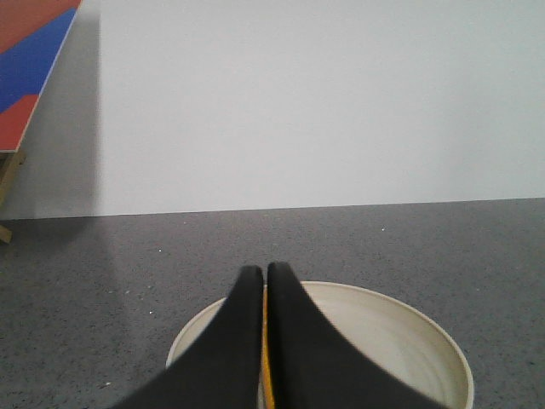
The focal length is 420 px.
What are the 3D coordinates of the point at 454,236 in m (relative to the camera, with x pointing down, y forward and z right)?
(0.067, 0.553, 0.251)

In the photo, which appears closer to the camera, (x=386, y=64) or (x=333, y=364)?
(x=333, y=364)

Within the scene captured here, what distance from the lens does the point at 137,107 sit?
2.149 feet

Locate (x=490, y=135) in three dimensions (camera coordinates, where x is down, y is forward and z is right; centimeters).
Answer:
(-8.0, 68.0, 36.5)

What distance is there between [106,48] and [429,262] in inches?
20.85

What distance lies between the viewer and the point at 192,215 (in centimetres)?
68.0

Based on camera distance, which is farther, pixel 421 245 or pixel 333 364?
pixel 421 245

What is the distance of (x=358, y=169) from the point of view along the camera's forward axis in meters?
0.689

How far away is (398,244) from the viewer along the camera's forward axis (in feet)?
1.758

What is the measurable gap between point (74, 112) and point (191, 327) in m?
0.461

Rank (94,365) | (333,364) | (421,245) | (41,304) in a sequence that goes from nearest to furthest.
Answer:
1. (333,364)
2. (94,365)
3. (41,304)
4. (421,245)

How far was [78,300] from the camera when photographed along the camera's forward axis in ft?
1.390

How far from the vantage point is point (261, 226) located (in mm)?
619

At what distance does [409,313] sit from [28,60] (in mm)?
470

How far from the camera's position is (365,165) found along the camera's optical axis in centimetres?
68.7

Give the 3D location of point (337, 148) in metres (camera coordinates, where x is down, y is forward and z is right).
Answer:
(-0.058, 0.680, 0.123)

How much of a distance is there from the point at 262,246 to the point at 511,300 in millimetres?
274

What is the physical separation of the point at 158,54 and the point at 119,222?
260mm

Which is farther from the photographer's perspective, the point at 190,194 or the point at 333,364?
the point at 190,194

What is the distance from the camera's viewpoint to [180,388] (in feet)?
0.198

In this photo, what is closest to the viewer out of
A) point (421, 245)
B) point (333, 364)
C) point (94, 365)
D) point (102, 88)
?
point (333, 364)

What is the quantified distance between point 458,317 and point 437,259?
12.5 centimetres

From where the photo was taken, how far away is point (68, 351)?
1.125 feet
